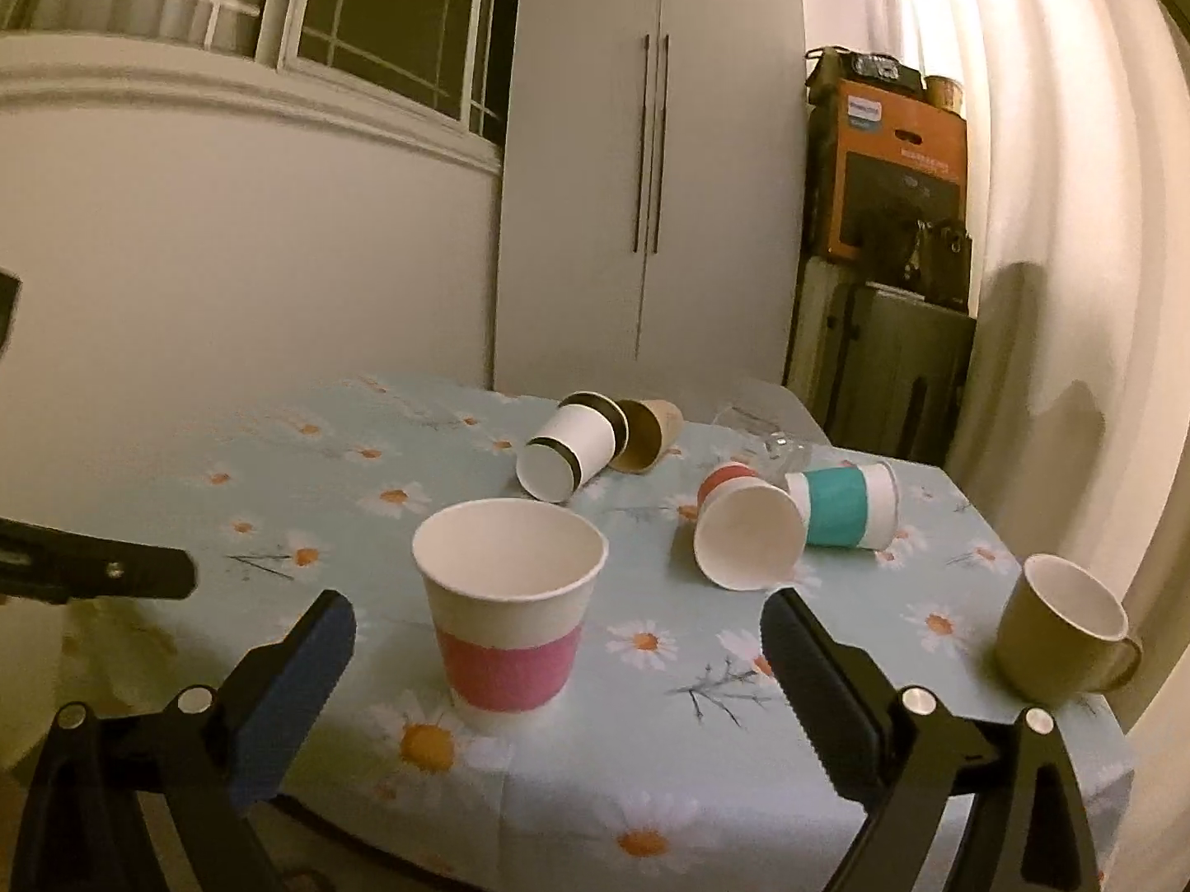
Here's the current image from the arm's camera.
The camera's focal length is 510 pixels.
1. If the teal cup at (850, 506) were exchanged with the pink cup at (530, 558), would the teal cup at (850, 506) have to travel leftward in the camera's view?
yes
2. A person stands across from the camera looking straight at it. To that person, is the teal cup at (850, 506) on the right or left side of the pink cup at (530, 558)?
left
